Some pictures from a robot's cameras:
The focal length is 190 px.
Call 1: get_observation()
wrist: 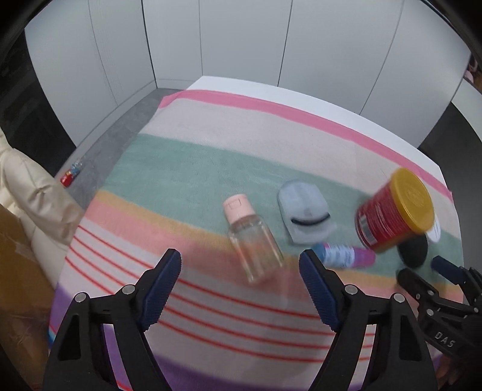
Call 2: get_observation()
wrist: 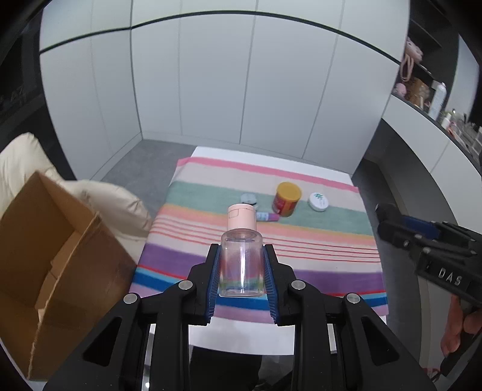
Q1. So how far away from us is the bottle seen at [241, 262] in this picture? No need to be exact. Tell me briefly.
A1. Maybe 11 centimetres.

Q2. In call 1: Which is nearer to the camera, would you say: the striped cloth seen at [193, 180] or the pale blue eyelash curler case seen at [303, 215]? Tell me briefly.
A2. Pretty sure it's the pale blue eyelash curler case.

